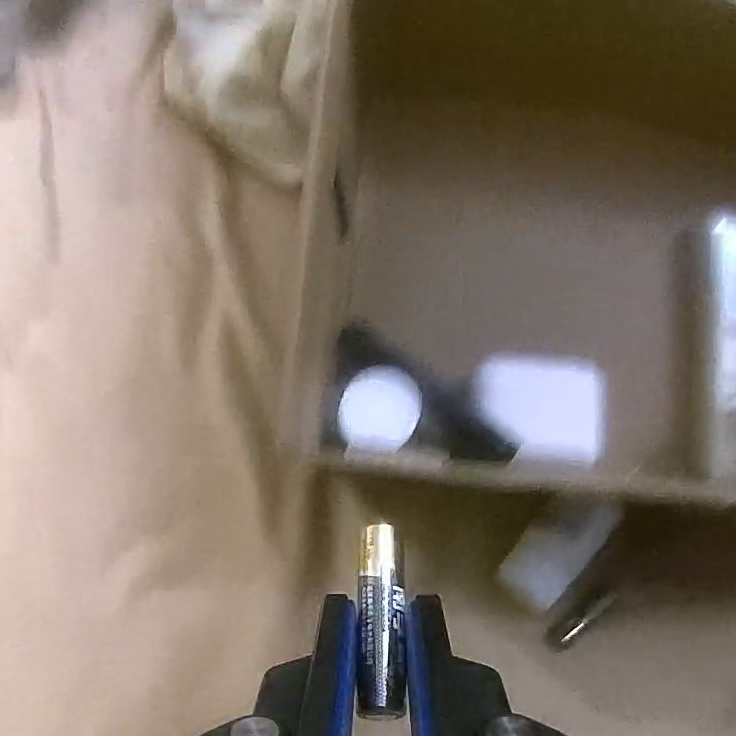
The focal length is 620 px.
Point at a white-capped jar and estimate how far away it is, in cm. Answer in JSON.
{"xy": [378, 409], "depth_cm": 20.0}
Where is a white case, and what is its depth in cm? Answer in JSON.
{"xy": [540, 409], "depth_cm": 22.8}
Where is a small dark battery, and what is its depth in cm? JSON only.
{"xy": [381, 609], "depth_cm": 11.4}
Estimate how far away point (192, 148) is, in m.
0.28
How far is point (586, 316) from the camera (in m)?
0.24
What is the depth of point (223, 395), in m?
0.24
